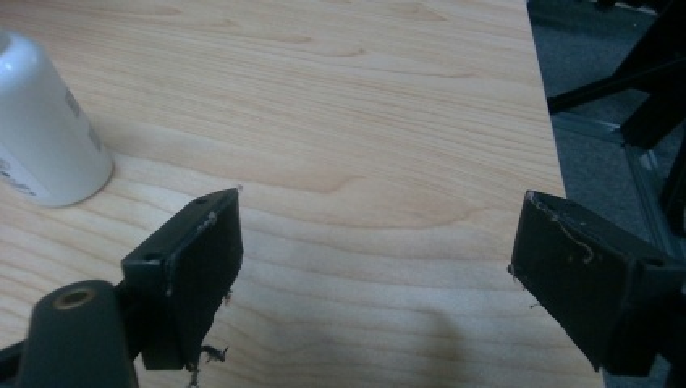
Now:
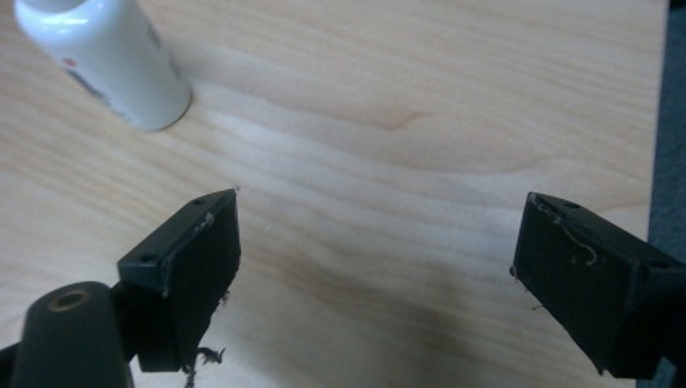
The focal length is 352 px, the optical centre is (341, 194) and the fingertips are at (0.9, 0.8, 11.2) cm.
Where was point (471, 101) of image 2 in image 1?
[400, 163]
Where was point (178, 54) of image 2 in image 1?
[104, 131]
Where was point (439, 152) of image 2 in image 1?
[375, 211]
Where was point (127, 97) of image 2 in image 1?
[33, 167]
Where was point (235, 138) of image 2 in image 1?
[161, 210]
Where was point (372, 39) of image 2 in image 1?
[303, 116]
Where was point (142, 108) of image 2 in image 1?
[52, 180]
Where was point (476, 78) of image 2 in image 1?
[402, 145]
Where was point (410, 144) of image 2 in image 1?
[346, 206]
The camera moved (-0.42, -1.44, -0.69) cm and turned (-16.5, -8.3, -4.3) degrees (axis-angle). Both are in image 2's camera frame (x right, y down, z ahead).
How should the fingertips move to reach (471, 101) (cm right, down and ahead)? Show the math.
In image 1: (400, 163)
Lens distortion: small
With the camera's turn undone = (400, 163) rotated by (16.5, 8.3, 4.3) degrees = (467, 59)
Shift in y = 59 − 101 = -42 px
Pixels from centre = 59 − 194 = -135 px
Depth = (focal length × move down − pixels from centre × move ahead) ÷ shift = (352 × (-1.44) − (-135) × (-0.69)) ÷ (-42) = (-506.88 − 93.15) ÷ (-42) = -600.03 ÷ (-42) = 14.3 cm
Right of the camera = (x − centre x) × depth ÷ focal length = (471 − 341) × 14.3 ÷ 352 = 5.3 cm
Down from the camera = (y − centre y) × depth ÷ focal length = (101 − 194) × 14.3 ÷ 352 = -3.8 cm
From the fingertips = (right, down, depth) − fingertips = (5.3, -3.8, 14.3) − (0.9, 0.8, 11.2) = (4.4, -4.6, 3.1) cm
Between the fingers? no
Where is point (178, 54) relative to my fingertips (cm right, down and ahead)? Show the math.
In image 1: (104, 131)
Lens distortion: small
With the camera's turn undone = (104, 131) rotated by (16.5, 8.3, 4.3) degrees = (162, 11)
Shift in y = 11 − 54 = -43 px
Pixels from centre = 11 − 194 = -183 px
Depth = (focal length × move down − pixels from centre × move ahead) ÷ shift = (352 × (-1.44) − (-183) × (-0.69)) ÷ (-43) = (-506.88 − 126.27) ÷ (-43) = -633.15 ÷ (-43) = 14.7 cm
Right of the camera = (x − centre x) × depth ÷ focal length = (178 − 341) × 14.7 ÷ 352 = -6.8 cm
Down from the camera = (y − centre y) × depth ÷ focal length = (54 − 194) × 14.7 ÷ 352 = -5.8 cm
From the fingertips = (right, down, depth) − fingertips = (-6.8, -5.8, 14.7) − (0.9, 0.8, 11.2) = (-7.7, -6.6, 3.5) cm
Between the fingers? no
